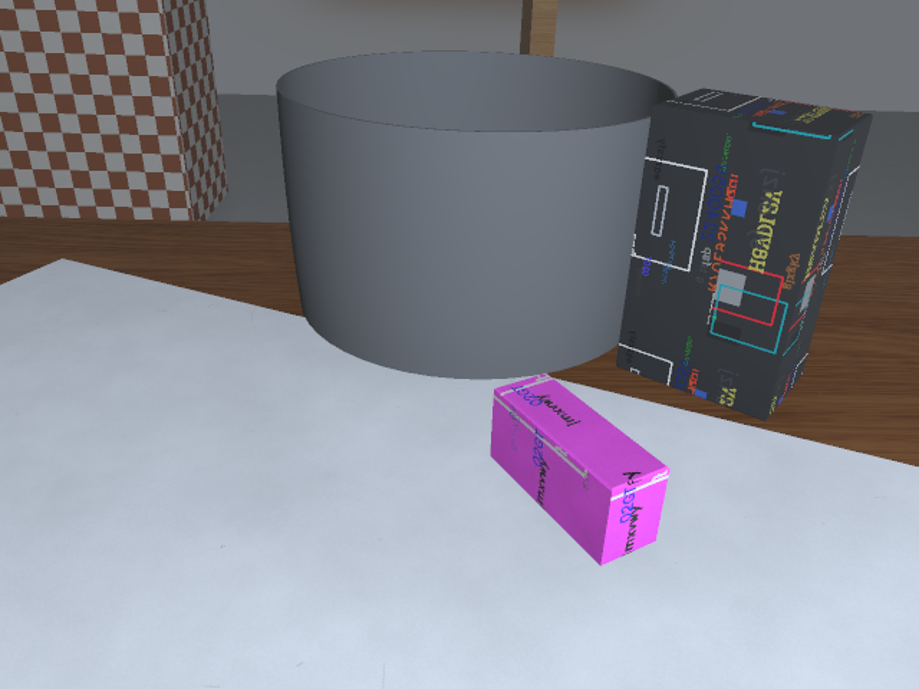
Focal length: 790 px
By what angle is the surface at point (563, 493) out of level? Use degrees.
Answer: 90°
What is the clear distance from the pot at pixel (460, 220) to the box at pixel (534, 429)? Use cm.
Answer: 4.9 cm
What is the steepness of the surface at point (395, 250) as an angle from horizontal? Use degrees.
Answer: 88°
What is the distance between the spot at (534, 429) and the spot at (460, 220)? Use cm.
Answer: 10.0 cm
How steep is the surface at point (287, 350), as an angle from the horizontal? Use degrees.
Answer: 0°
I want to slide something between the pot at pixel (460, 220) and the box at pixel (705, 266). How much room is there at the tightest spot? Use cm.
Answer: 0.6 cm
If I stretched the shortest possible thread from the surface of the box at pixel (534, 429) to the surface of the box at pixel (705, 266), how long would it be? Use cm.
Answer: 7.7 cm
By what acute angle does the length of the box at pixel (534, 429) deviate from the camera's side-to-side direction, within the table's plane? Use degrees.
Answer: 59°
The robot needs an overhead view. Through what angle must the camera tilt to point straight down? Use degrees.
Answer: 61°
